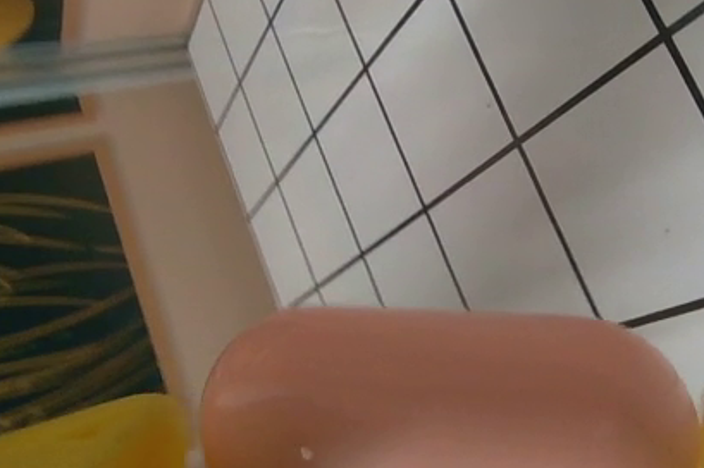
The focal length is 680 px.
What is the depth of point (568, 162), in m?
0.316
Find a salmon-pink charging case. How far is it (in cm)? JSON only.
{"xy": [377, 439], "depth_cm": 8.0}
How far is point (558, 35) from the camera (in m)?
0.305
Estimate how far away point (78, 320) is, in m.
0.643
